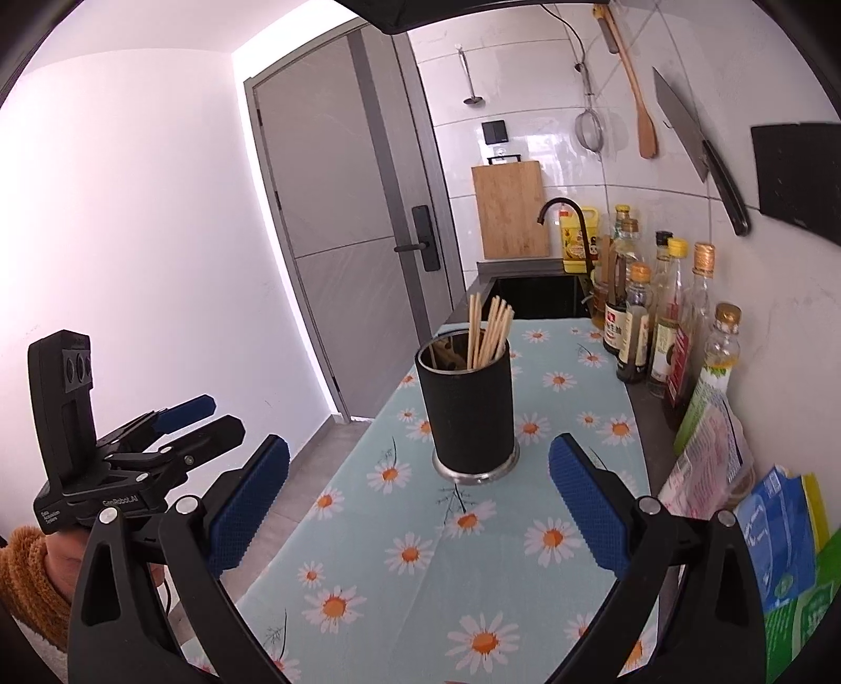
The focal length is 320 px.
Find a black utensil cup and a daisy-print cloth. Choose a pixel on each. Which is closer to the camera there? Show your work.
Black utensil cup: at (468, 404), depth: about 33.2 cm
Daisy-print cloth: at (407, 578), depth: about 27.4 cm
Compare the depths: 27.4 < 33.2
Closer: daisy-print cloth
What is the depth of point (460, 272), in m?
1.293
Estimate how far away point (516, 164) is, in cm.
97.5
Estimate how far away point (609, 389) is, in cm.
46.7
